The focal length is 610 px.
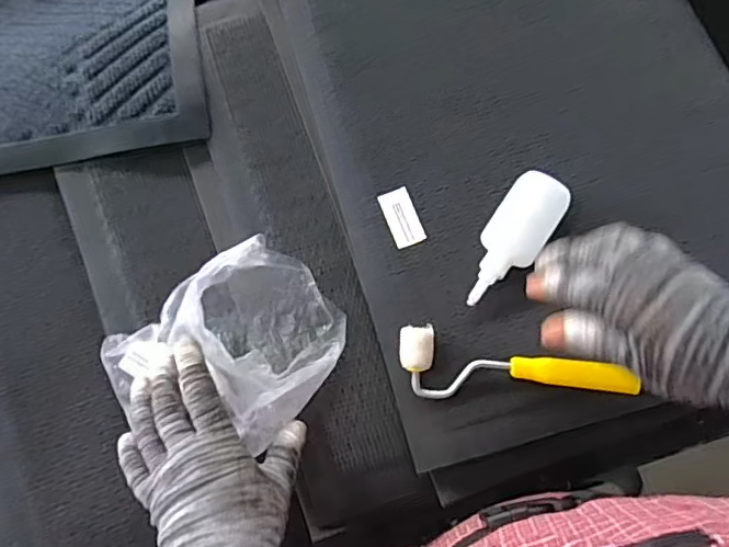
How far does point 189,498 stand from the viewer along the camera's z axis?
15.48 inches

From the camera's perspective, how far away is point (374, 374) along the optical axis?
0.501m

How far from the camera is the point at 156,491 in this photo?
0.413m

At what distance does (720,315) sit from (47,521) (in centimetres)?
50.9

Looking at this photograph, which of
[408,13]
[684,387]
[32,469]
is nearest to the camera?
[684,387]

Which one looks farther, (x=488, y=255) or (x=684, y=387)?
(x=488, y=255)

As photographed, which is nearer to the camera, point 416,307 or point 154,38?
point 416,307

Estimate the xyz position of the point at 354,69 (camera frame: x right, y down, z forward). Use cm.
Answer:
(-0.9, -18.1, 54.1)

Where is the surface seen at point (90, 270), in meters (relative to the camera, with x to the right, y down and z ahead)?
(-0.239, -0.003, 0.528)

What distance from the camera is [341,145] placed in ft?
1.748

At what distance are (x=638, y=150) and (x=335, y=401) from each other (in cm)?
32.5

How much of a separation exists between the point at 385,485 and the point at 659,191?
0.325 metres

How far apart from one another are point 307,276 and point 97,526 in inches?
10.26

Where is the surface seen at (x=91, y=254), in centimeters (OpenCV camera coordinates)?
(-23.9, -1.6, 53.0)

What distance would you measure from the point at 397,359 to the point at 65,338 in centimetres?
28.7

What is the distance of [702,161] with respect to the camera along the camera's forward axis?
1.635ft

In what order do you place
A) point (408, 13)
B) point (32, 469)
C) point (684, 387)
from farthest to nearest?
point (408, 13)
point (32, 469)
point (684, 387)

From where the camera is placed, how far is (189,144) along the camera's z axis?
0.546 meters

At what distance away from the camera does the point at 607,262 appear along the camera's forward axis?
16.01 inches

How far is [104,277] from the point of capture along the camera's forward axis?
52.6cm

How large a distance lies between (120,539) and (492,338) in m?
0.340

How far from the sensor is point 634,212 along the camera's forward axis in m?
0.498
